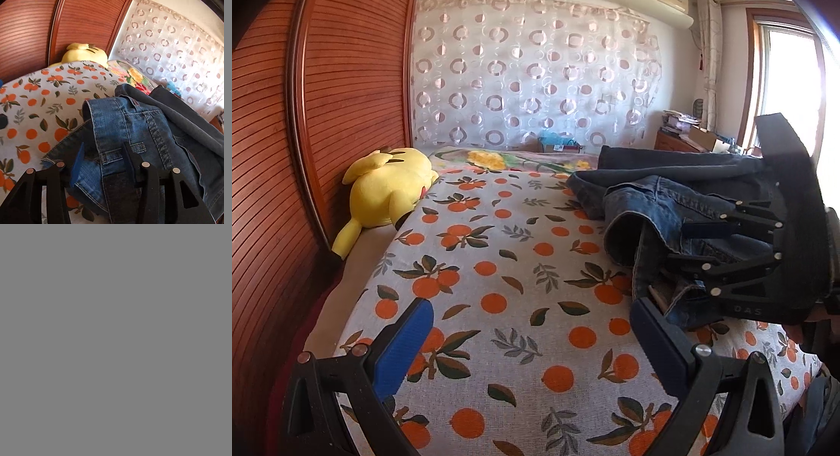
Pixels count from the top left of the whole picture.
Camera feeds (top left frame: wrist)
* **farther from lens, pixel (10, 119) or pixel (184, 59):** Pixel (184, 59).
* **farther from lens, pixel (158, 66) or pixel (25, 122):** Pixel (158, 66).
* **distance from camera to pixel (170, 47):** 1.39m.
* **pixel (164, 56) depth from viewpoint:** 1.53m.
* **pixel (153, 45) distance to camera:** 1.49m.
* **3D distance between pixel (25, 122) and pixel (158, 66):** 2.01m.
